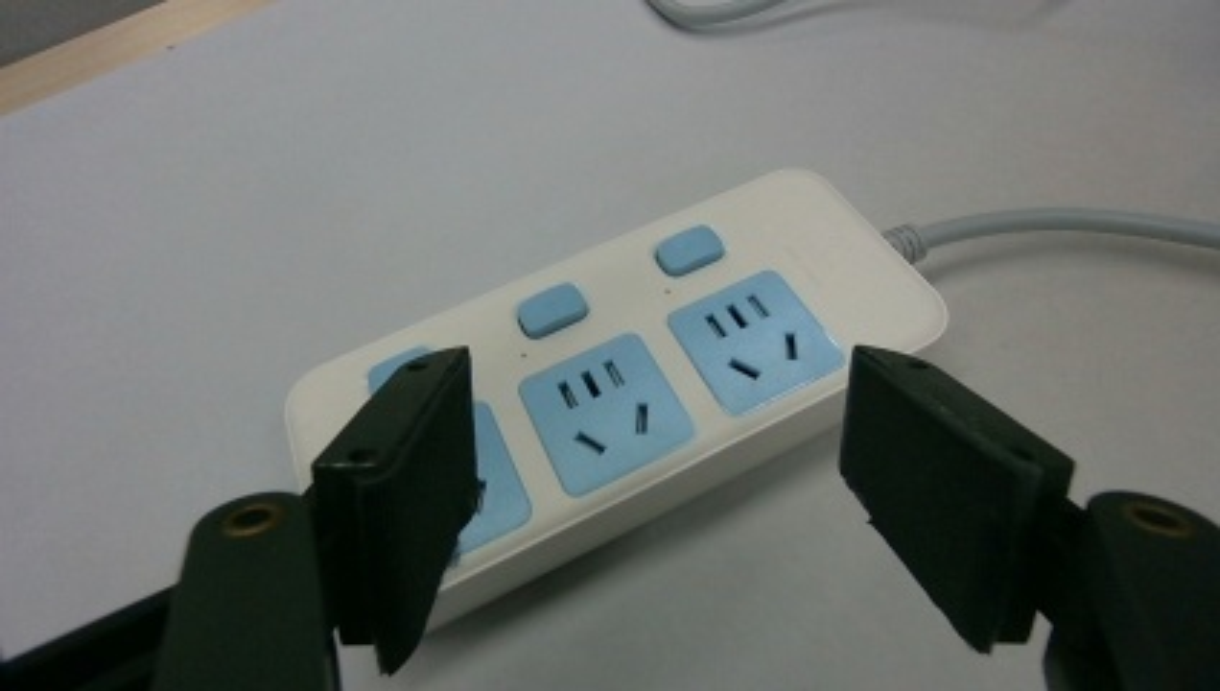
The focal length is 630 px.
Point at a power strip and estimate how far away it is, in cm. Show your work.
Location: (657, 352)
Edge pixels: (557, 266), (677, 502)
Span in pixels = √((677 − 557)² + (502 − 266)²) = 265 px
Physical span ≈ 7.2 cm
Depth = focal length × physical span / span in pixels = 630 × 7.2 / 265 = 17.1 cm
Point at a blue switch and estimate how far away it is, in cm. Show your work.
Location: (553, 309)
Edge pixels: (519, 325), (580, 297)
Span in pixels = √((580 − 519)² + (325 − 297)²) = 67 px
Physical span ≈ 1.8 cm
Depth = focal length × physical span / span in pixels = 630 × 1.8 / 67 = 16.9 cm
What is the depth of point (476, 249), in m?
0.223
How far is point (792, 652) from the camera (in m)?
0.148
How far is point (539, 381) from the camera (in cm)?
15.8
